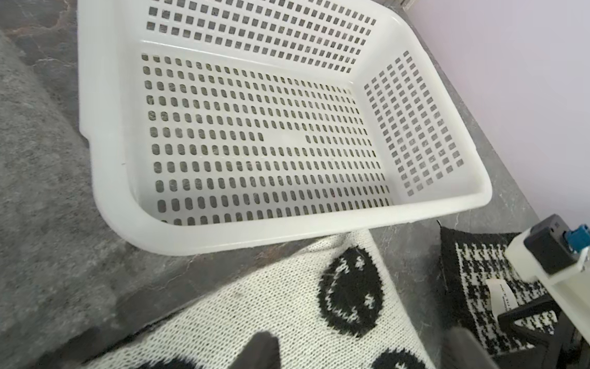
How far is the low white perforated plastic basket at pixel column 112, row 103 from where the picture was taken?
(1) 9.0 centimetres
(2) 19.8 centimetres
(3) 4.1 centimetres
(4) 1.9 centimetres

2

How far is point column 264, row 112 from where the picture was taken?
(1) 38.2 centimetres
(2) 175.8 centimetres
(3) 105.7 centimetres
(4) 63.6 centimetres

1

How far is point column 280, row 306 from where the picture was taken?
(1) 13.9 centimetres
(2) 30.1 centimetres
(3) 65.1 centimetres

2

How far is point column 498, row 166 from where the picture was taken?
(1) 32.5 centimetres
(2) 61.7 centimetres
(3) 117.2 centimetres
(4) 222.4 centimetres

2

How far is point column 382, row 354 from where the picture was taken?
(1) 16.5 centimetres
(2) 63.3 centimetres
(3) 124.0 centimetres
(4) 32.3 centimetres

4

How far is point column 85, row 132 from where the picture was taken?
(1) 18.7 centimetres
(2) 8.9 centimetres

1

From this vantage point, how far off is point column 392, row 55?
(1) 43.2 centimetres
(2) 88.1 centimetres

1

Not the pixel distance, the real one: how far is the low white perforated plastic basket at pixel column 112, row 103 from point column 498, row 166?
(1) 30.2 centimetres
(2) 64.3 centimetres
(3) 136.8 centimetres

2

